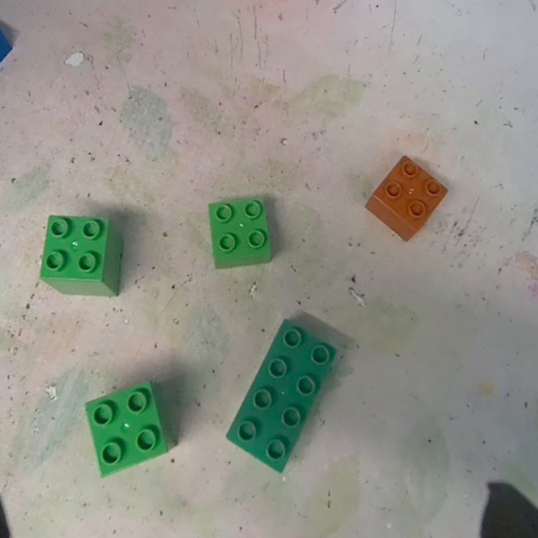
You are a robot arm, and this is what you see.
Prompt: To pick up the long green brick at (284, 394), how wide is it across, in meters? Number only.
Response: 0.032

Prompt: Report the depth value at the long green brick at (284, 394). Answer in meters. Number only.
Response: 0.262

